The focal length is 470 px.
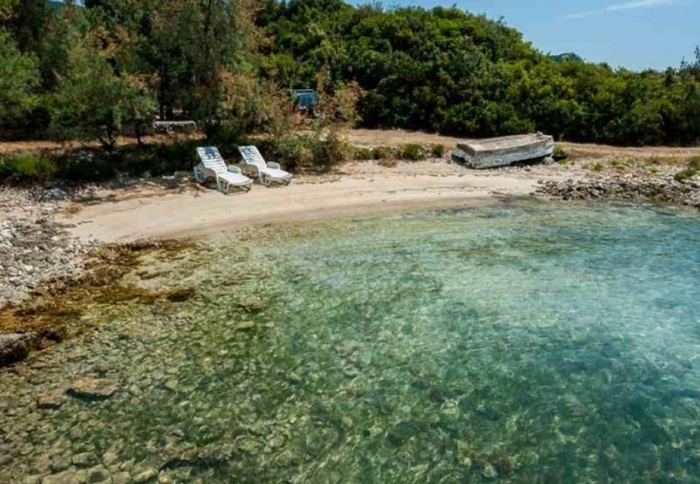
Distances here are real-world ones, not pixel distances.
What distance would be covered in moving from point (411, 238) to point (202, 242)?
6357mm

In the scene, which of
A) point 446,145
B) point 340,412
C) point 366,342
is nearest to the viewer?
point 340,412

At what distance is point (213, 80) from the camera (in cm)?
2126

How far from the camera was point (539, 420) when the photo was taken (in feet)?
20.9

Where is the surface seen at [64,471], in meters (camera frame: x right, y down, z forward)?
(-3.48, 2.80, 5.55)

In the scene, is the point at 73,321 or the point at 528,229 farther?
the point at 528,229

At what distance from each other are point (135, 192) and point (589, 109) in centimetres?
2733

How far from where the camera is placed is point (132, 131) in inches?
932

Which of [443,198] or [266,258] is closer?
[266,258]

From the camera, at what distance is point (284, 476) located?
5.47 metres

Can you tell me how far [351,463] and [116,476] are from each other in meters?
2.84

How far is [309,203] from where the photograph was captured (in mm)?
18004

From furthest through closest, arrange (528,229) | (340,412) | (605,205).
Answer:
(605,205) > (528,229) > (340,412)

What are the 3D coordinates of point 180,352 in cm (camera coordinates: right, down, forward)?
(-298, 195, 815)

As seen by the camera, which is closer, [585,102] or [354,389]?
[354,389]

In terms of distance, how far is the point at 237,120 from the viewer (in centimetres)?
2243

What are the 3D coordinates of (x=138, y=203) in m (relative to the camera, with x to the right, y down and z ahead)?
(-7.45, -1.33, 16.83)

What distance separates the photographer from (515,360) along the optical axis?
26.0 feet

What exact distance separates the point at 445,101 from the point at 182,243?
2345 centimetres

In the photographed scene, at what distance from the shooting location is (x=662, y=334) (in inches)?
345

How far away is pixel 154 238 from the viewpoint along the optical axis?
553 inches

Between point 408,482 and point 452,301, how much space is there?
17.9ft

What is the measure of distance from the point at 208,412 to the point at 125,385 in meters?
1.59
